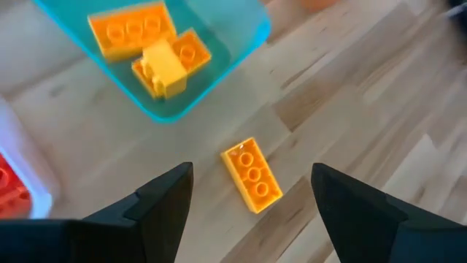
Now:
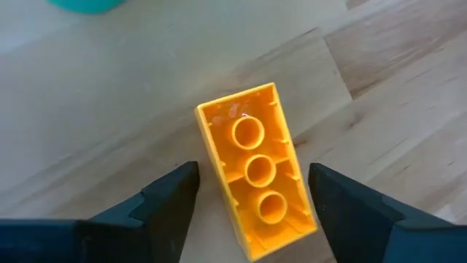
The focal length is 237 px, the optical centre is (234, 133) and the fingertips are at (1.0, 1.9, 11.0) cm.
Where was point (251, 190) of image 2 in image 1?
[252, 183]
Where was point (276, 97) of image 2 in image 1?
[254, 142]
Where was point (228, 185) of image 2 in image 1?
[242, 182]
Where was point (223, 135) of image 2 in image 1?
[236, 162]
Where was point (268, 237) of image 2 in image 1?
[262, 203]
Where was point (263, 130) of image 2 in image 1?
[252, 157]
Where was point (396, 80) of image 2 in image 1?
[312, 118]
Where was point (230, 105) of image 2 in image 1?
[237, 149]
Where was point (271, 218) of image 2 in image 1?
[262, 194]
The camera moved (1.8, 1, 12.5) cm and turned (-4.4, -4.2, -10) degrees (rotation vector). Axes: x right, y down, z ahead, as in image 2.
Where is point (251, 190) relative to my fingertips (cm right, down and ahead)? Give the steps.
Same point in image 1: (252, 183)
Lens distortion: small
With the camera's turn undone = (252, 183) rotated by (4.4, 4.2, 10) degrees = (262, 168)
Shift in y = 168 - 190 = -22 px
Pixels from centre = 168 - 133 = 35 px
Depth = (focal length * move down - pixels from centre * move ahead) / shift = (237 * 1 - 35 * 12.5) / (-22) = (237 - 437.5) / (-22) = -200.5 / (-22) = 9.1 cm
Right of the camera = (x - centre x) * depth / focal length = (251 - 234) * 9.1 / 237 = 0.7 cm
Down from the camera = (y - centre y) * depth / focal length = (190 - 133) * 9.1 / 237 = 2.2 cm
Offset = (right, down, depth) - fingertips = (0.7, 2.2, 9.1) - (1.0, 1.9, 11.0) = (-0.3, 0.3, -1.9) cm
Between the fingers? yes
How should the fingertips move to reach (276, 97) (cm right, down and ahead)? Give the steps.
Same point in image 1: (254, 142)
Lens distortion: small
With the camera's turn undone = (254, 142) rotated by (4.4, 4.2, 10) degrees = (271, 129)
Shift in y = 129 - 97 = 32 px
Pixels from centre = 129 - 133 = -4 px
Depth = (focal length * move down - pixels from centre * move ahead) / shift = (237 * 1 - (-4) * 12.5) / 32 = (237 - (-50)) / 32 = 287 / 32 = 9.0 cm
Right of the camera = (x - centre x) * depth / focal length = (276 - 234) * 9.0 / 237 = 1.6 cm
Down from the camera = (y - centre y) * depth / focal length = (97 - 133) * 9.0 / 237 = -1.4 cm
Offset = (right, down, depth) - fingertips = (1.6, -1.4, 9.0) - (1.0, 1.9, 11.0) = (0.6, -3.3, -2.0) cm
Between the fingers? no
